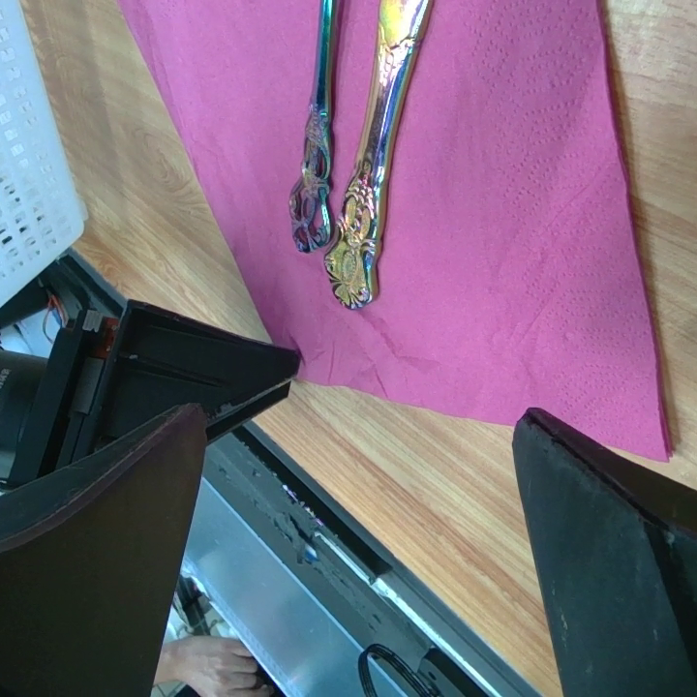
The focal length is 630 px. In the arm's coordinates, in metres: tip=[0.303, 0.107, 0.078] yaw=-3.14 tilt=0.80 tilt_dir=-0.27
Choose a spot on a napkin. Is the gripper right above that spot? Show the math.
Napkin: at (473, 218)
Going straight down, the gripper lands at: (512, 303)
Error right in the image ≈ -0.018 m
Error up in the image ≈ 0.022 m
Image right, in the arm's axes = (cos(yaw), sin(yaw)) = (cos(-3.14), sin(-3.14)) = (-1.000, -0.002)
Image up, in the arm's axes = (-sin(yaw), cos(yaw)) = (0.002, -1.000)
Move = error right × image right + error up × image up = -0.018 × (-1.000, -0.002) + 0.022 × (0.002, -1.000) = (0.018, -0.022) m
New position = tip + move = (0.303, 0.107) + (0.018, -0.022) = (0.321, 0.085) m
Length of the move = √(0.018² + (-0.022)²) = 0.028 m
Lined up (within 0.02 m)? 0.028 ≥ 0.02, so no
